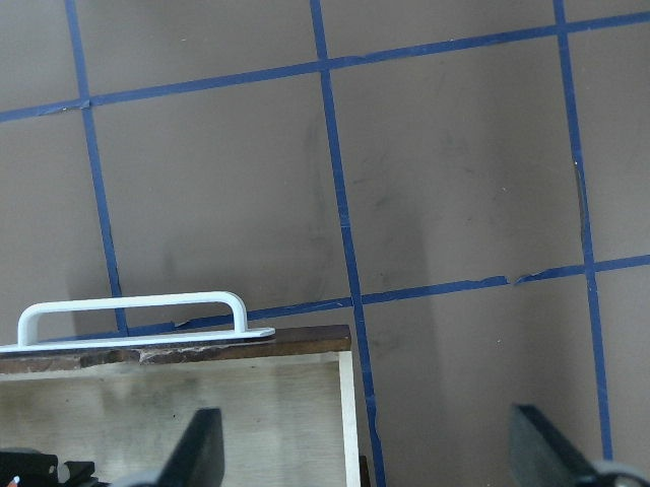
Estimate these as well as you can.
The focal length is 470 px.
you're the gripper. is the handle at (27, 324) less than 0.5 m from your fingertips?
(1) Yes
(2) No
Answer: 1
